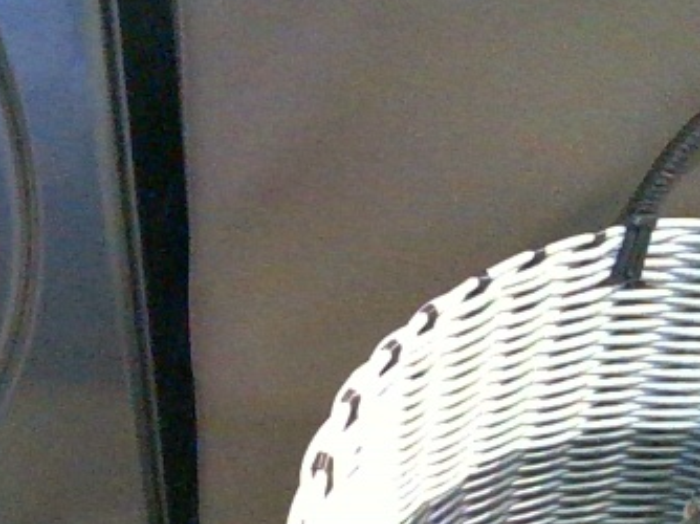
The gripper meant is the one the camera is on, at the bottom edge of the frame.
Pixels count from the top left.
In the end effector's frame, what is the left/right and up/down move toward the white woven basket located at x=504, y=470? right: 12.2cm, then down: 20.9cm
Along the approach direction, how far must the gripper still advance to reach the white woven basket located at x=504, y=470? 26.0cm
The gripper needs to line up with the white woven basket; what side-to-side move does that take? right: 12.2cm
